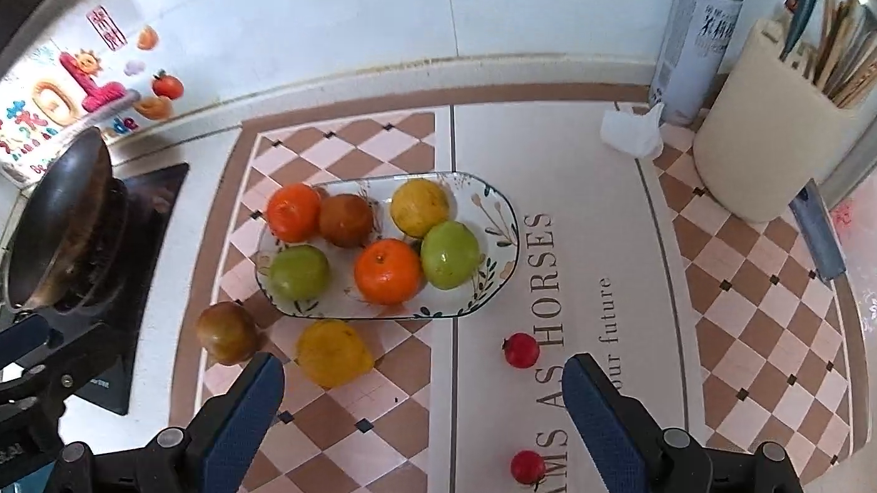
With the gripper opened to 10 centimetres, will the rounder green fruit @ (x=450, y=251) fit between the fingers?
Yes.

Of the small red fruit @ (x=519, y=347) and the plate @ (x=478, y=203), which lies nearer to the camera?
The small red fruit.

